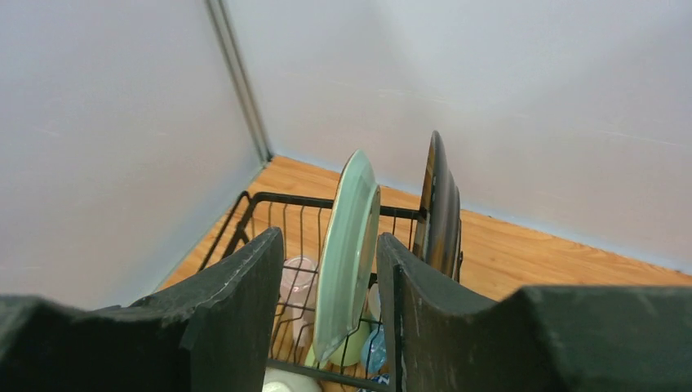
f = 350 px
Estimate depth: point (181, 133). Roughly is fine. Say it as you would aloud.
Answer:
Sixty-nine centimetres
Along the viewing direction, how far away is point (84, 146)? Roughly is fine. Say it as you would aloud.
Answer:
Fifty-four centimetres
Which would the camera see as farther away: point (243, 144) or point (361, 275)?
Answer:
Point (243, 144)
